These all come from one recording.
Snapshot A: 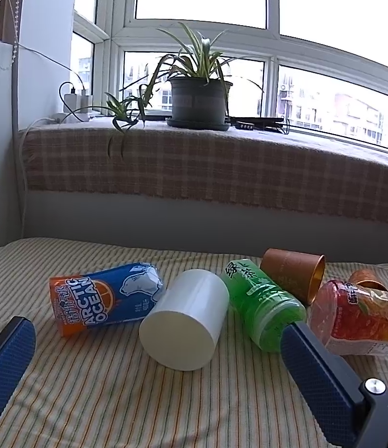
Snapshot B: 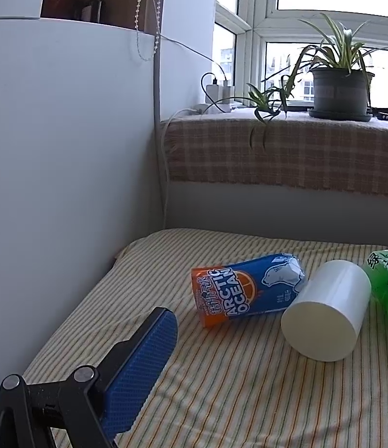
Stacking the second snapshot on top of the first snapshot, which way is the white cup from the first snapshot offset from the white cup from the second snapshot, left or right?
left
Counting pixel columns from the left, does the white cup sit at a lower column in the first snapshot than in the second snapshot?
yes
